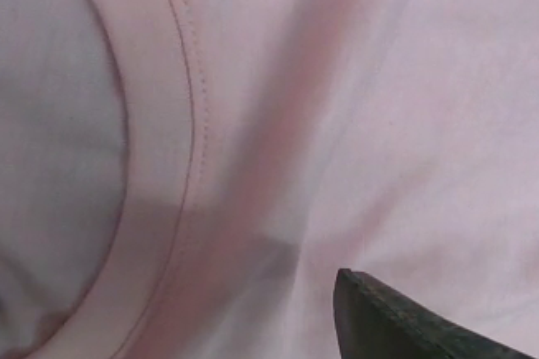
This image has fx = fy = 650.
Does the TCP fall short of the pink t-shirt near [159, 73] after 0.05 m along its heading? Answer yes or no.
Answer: No
